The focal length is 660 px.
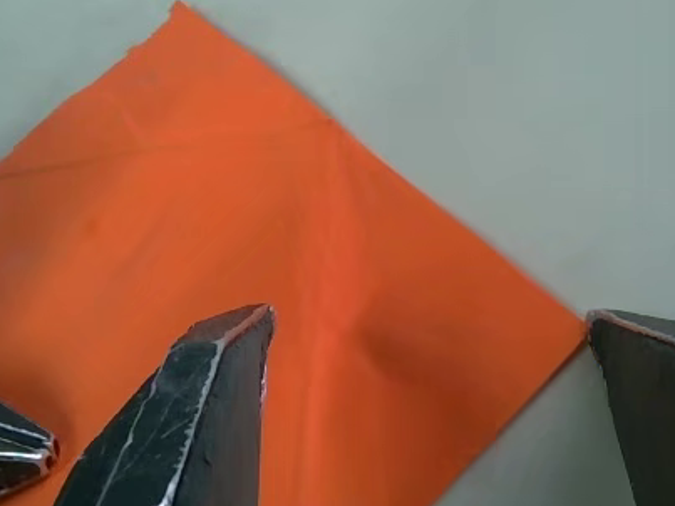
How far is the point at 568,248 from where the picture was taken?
106 millimetres

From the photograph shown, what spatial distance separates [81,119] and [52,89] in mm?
18

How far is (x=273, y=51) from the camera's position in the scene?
152 mm

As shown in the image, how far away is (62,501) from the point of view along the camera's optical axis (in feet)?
0.207

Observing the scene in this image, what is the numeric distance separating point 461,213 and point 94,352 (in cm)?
8.6

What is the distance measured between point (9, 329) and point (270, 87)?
0.083 m

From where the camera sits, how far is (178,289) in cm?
14.3

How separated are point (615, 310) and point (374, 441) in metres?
0.044

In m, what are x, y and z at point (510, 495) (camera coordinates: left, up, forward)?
(-0.026, -0.036, 0.096)

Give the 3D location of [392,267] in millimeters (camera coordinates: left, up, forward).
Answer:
(-10, -3, 120)

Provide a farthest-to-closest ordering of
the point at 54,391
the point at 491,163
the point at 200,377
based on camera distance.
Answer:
the point at 54,391 > the point at 491,163 > the point at 200,377

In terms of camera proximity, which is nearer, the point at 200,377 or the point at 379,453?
the point at 200,377

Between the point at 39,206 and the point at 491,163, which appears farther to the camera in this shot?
the point at 39,206

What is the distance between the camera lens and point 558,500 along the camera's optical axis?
93mm

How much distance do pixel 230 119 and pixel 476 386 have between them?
0.087 meters

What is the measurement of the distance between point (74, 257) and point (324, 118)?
69mm

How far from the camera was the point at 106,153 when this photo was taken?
17.0 cm

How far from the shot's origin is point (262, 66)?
0.154 metres

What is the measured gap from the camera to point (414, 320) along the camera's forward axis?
113 mm

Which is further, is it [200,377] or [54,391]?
[54,391]

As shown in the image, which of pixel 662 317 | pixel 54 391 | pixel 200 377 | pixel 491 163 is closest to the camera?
pixel 200 377

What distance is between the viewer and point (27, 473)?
0.444 ft

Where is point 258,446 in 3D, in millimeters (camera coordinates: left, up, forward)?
(12, -29, 99)
